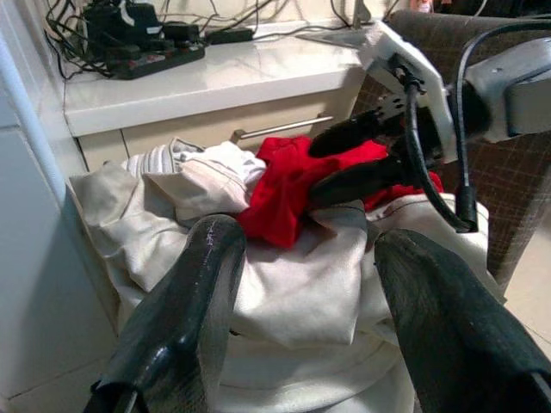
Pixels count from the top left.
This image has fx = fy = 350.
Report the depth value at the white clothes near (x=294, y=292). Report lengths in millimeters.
235 mm
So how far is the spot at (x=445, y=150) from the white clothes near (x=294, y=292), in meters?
0.142 m
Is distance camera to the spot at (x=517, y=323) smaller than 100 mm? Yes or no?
yes
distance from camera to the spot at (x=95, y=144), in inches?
20.2 in
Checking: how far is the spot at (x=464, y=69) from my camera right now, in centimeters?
23.3 cm
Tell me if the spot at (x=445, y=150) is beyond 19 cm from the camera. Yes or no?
yes
